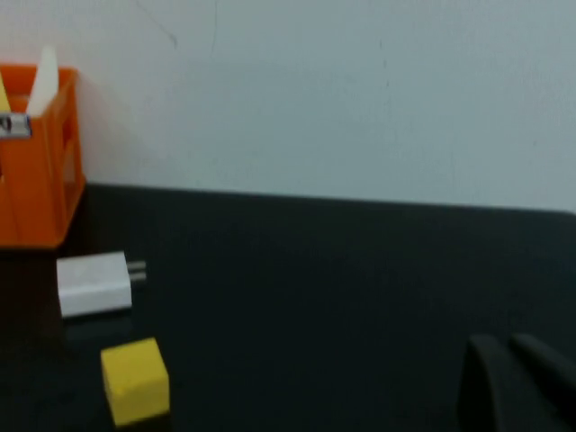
Which has the larger depth value, the spot at (556,124) or the charger seen at (91,283)?
A. the charger seen at (91,283)
B. the spot at (556,124)
B
The spot at (103,358) is how far from the camera?
A. 17 cm
B. 8 cm
C. 35 cm
D. 75 cm
C
Does the holder seen at (36,180) fall at a range of less than 90 cm from the camera?
A. No
B. Yes
B
Distance of the yellow cube seen at (136,379) from the lens?
A. 9 cm
B. 18 cm
C. 34 cm
C
Between the spot at (484,280) and the spot at (292,183), which is nearer the lens?
A. the spot at (292,183)
B. the spot at (484,280)
B
Work out how far the spot at (232,60) is from the camera's viewpoint.
A. 99 cm
B. 33 cm
C. 57 cm
D. 172 cm
C
how far is the yellow cube seen at (136,379) from the spot at (86,221) in real life
A. 25 cm
B. 41 cm
A
How far off is the spot at (115,321) from whoever took this picture?
A. 31 cm
B. 43 cm
C. 60 cm
D. 85 cm
B
